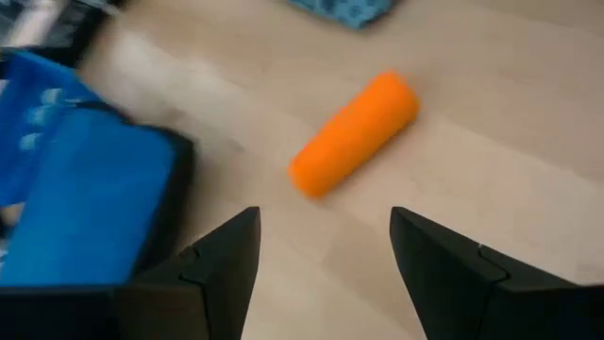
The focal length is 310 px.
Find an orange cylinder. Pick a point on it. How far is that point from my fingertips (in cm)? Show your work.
Where the fingertips would meet: at (330, 220), depth ≈ 10.9 cm
Orange cylinder: at (382, 109), depth ≈ 20.7 cm
Forward = object depth - fingertip depth = 20.7 - 10.9 = 9.8 cm
Right of the fingertips ≈ 4.5 cm
Down from the fingertips ≈ -5.9 cm
Straight-line distance = √(forward² + right² + down²) = √(9.8² + 4.5² + (-5.9)²) = 12.3 cm
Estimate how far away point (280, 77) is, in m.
0.284
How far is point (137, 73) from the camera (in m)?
0.356
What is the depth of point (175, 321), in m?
0.046
